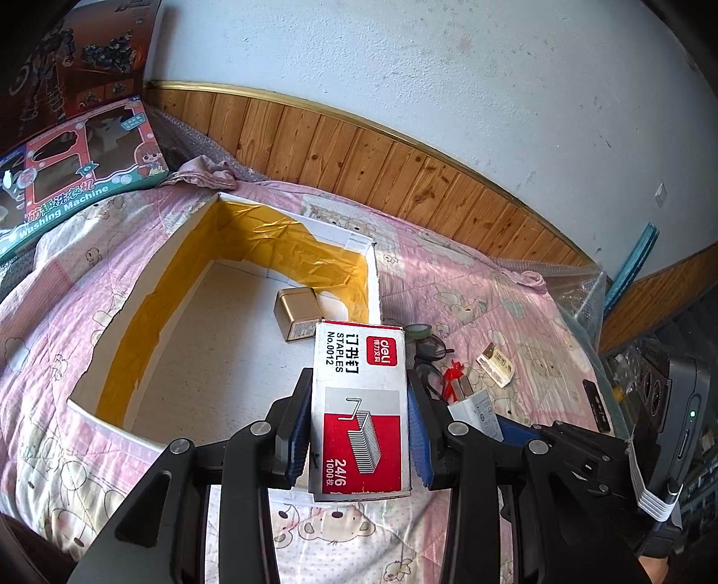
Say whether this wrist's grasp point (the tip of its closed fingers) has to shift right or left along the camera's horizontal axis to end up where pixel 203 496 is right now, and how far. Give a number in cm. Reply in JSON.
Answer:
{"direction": "left", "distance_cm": 4.7}

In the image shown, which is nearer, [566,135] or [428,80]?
[428,80]

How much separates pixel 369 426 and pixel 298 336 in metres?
0.26

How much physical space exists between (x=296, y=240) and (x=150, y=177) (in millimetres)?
352

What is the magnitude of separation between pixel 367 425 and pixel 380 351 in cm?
3.0

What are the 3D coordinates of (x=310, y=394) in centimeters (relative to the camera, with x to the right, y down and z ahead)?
(-1.8, 3.4, 9.9)

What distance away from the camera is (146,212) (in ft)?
1.24

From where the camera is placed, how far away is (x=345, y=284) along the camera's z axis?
41.0cm

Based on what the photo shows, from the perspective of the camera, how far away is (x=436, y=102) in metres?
0.50

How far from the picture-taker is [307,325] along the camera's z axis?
33.7 centimetres

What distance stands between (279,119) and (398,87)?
0.942 feet

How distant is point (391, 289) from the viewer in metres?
0.51

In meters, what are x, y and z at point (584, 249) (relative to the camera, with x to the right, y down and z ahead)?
(0.857, -0.208, 0.771)

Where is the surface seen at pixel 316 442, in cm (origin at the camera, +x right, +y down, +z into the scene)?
(-1.5, 4.8, 8.8)

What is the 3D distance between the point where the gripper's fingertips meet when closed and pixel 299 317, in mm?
205

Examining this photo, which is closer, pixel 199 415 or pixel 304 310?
pixel 199 415

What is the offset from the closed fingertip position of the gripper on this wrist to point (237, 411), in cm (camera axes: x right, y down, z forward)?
(-12.9, 7.8, 12.6)

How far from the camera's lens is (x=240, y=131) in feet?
1.75

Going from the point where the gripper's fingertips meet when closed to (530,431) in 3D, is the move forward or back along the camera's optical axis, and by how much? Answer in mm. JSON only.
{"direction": "forward", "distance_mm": 19}

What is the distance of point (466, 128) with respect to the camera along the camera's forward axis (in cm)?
54.3

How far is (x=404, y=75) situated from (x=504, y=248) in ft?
1.94

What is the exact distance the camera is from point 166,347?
26.6 cm

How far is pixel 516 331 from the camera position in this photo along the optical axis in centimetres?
59.4

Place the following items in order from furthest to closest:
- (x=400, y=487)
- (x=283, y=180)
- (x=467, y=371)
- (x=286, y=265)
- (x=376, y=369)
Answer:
(x=283, y=180) → (x=467, y=371) → (x=286, y=265) → (x=376, y=369) → (x=400, y=487)

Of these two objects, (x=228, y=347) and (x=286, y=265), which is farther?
(x=286, y=265)

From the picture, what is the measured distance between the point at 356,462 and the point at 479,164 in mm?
744

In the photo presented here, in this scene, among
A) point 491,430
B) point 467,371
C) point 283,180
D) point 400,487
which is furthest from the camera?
point 283,180
